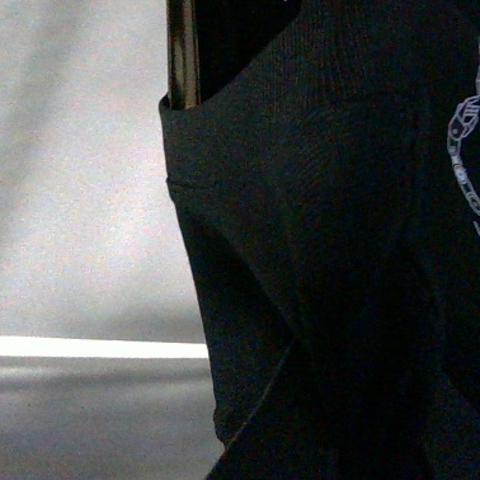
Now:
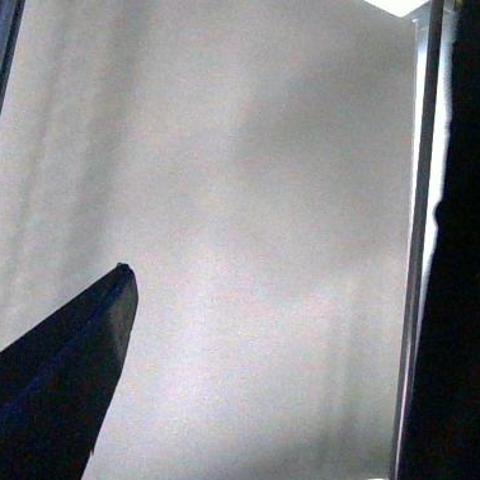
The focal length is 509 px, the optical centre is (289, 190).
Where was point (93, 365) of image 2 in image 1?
on the gripper
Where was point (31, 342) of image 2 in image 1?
on the gripper
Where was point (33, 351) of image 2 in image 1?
on the gripper
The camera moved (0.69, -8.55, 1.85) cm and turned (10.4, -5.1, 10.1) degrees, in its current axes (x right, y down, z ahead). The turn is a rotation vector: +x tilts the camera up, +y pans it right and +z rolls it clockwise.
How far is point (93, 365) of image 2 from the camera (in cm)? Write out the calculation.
Match in image 1: it moves with the camera, so can't triangulate
Depth ~ 8.1 cm
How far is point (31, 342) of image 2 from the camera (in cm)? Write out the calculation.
Match in image 1: it moves with the camera, so can't triangulate
Depth ~ 7.4 cm
